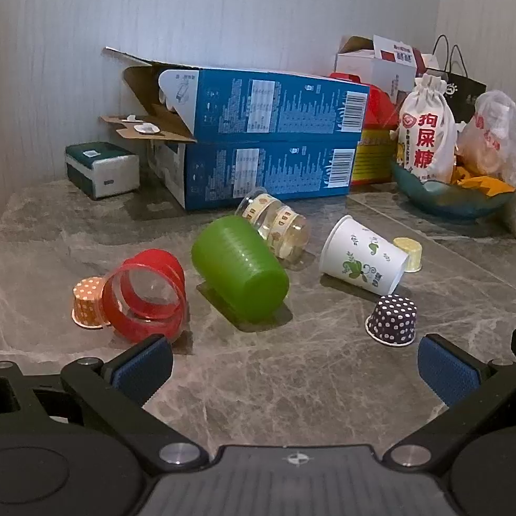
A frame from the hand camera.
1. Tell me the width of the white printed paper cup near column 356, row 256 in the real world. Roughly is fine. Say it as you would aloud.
Six centimetres
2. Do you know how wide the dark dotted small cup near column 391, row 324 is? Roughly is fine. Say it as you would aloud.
Four centimetres
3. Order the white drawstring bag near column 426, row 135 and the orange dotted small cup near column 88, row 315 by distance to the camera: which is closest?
The orange dotted small cup
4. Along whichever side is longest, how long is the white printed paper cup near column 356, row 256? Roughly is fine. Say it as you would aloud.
Eight centimetres
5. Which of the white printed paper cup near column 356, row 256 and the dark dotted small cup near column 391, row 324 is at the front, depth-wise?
The dark dotted small cup
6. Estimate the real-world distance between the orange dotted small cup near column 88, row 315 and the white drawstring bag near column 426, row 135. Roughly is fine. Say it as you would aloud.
Fifty-five centimetres
